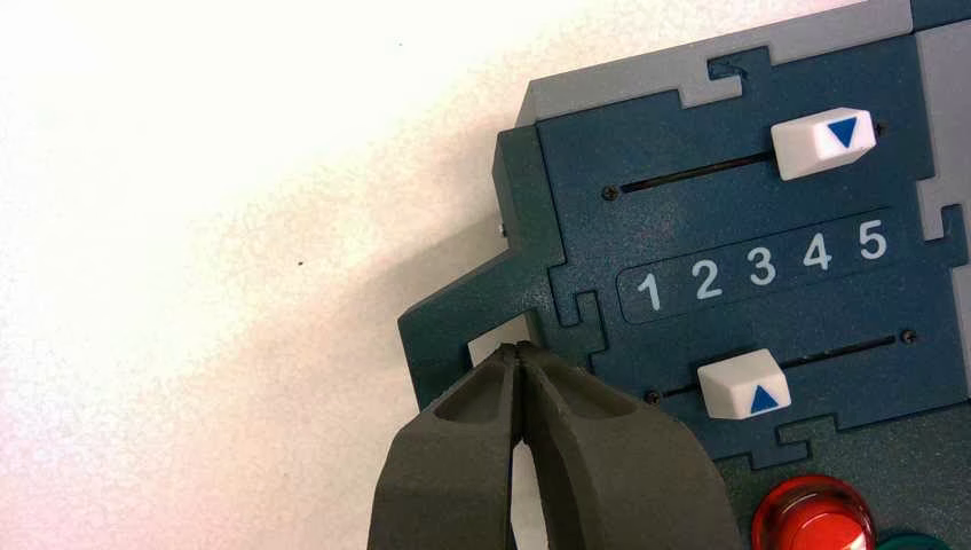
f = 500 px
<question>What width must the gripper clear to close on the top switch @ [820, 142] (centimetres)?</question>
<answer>1.4 centimetres</answer>
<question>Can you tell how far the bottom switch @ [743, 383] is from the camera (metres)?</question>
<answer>0.127 metres</answer>
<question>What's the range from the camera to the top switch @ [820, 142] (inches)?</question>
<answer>4.8 inches</answer>
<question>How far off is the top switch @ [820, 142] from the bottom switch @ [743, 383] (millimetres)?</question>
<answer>63 millimetres</answer>
